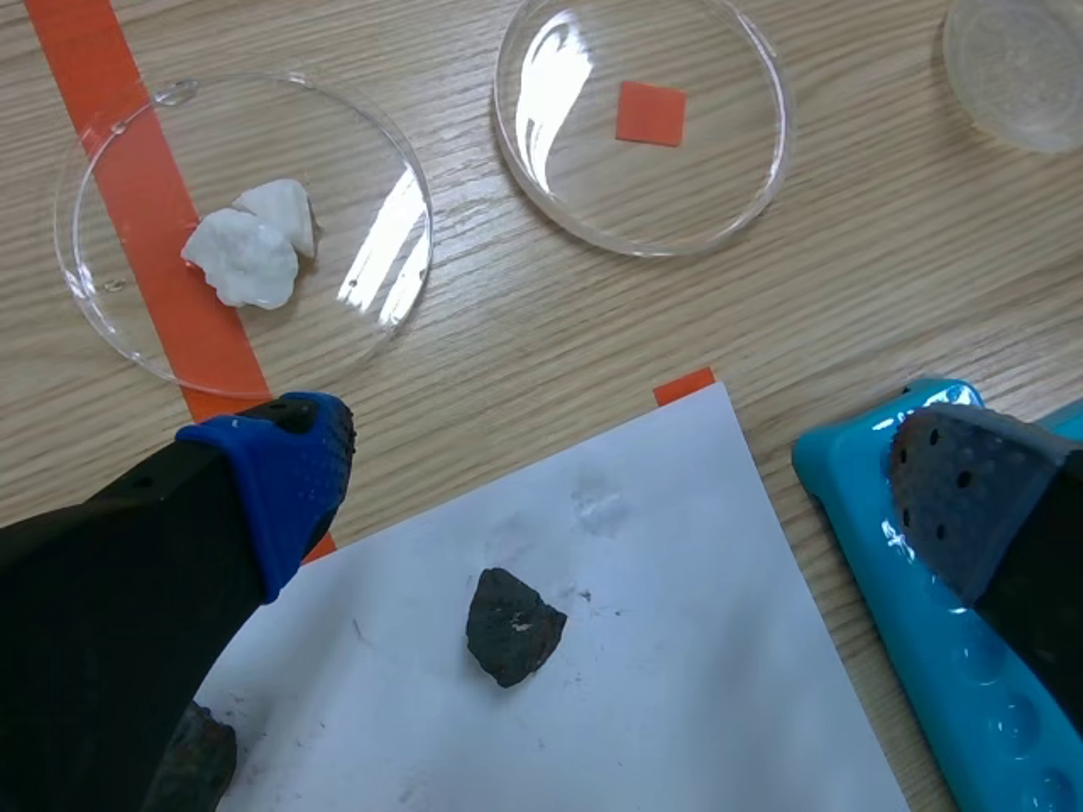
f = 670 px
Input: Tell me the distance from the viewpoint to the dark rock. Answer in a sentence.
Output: The estimated depth of the dark rock from the camera is 16.4 centimeters.
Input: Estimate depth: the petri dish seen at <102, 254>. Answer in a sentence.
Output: Seen from the camera, the petri dish seen at <102, 254> lies at a depth of 17.6 centimeters.
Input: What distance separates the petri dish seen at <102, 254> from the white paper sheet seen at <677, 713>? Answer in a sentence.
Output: In the real scene, the petri dish seen at <102, 254> and the white paper sheet are separated by 20.0 centimeters, point to point.
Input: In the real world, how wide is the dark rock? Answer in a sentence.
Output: Measured across, the dark rock comes to 2.4 centimeters.
